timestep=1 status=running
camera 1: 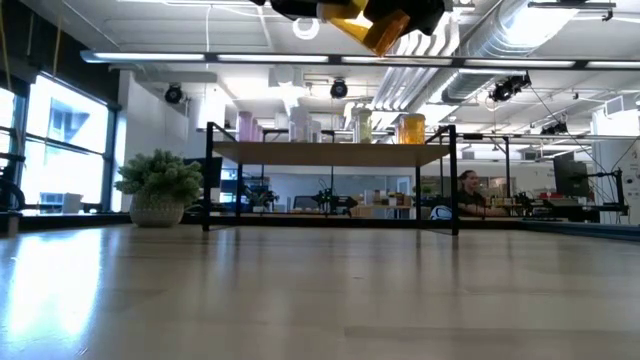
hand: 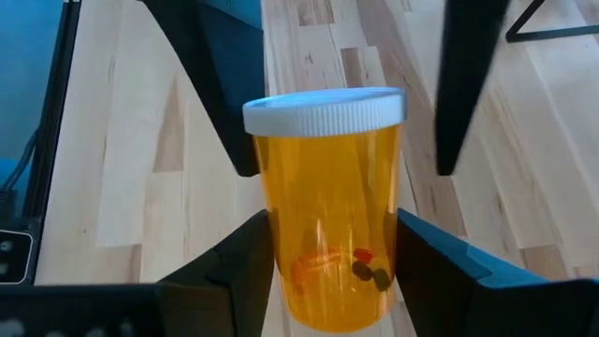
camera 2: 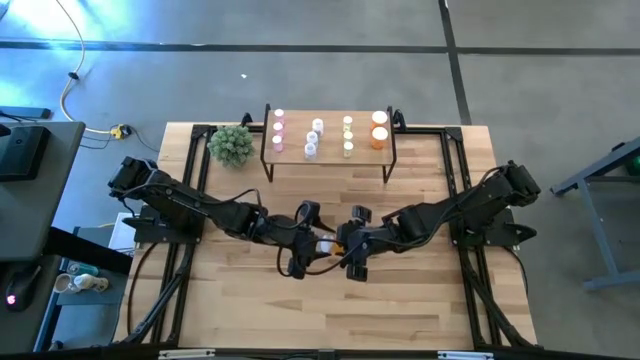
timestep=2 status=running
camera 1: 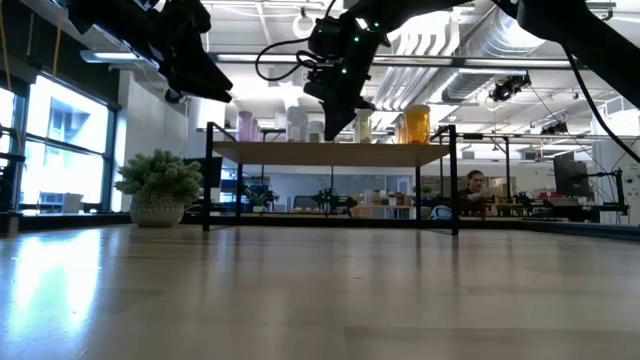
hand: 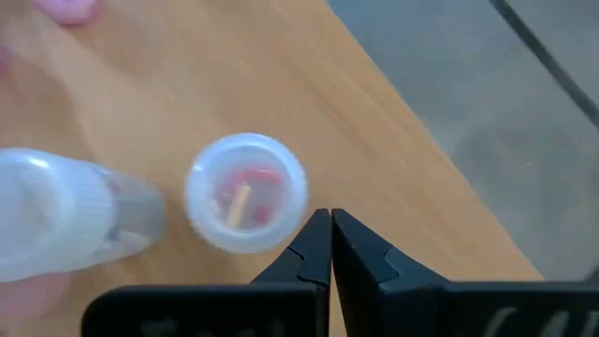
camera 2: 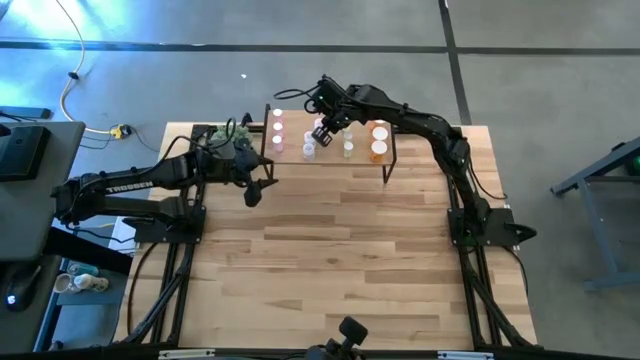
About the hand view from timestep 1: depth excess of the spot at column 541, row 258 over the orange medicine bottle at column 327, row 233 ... 0.20 m
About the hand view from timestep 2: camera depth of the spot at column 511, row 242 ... 0.15 m
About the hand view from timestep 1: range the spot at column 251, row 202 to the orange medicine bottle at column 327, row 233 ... 0.22 m
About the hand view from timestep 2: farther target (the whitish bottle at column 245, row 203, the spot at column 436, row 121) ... the spot at column 436, row 121
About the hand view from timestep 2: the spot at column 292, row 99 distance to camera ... 0.14 m
